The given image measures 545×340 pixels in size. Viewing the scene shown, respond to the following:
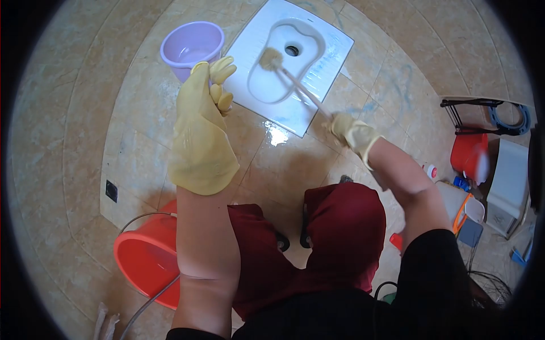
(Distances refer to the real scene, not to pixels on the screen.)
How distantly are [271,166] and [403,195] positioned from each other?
19.24 inches

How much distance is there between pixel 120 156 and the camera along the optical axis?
58.4 centimetres

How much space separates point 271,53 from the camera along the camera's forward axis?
0.607 metres

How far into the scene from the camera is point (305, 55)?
27.02 inches

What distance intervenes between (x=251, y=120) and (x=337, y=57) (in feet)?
1.487

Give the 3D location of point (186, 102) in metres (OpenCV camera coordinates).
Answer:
(-0.109, -0.083, 0.187)

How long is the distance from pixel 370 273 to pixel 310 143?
1.679 ft

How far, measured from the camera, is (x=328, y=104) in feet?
2.093

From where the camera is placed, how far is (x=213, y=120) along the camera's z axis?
0.669ft

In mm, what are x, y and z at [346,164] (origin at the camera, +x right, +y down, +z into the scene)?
(310, -19, 713)

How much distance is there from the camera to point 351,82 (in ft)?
2.035

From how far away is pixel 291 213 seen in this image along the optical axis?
72.7cm

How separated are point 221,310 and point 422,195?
37.4cm

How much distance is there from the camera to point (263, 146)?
0.657m

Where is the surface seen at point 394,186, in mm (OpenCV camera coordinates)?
(242, 37, 293)

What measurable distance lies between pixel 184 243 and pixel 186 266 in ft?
0.141

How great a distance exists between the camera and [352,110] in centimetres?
65.5
